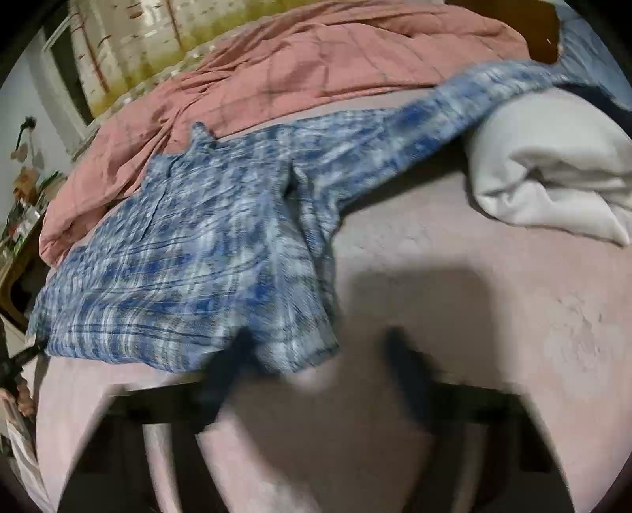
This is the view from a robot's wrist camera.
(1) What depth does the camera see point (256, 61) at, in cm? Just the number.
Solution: 42.4
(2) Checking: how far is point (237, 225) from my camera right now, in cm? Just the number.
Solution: 21.1
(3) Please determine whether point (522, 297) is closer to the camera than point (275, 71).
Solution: yes
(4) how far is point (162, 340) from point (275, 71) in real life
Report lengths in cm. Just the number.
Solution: 47.7
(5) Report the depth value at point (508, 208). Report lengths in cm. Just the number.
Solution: 12.5
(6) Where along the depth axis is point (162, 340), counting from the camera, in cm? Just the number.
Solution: 15.0
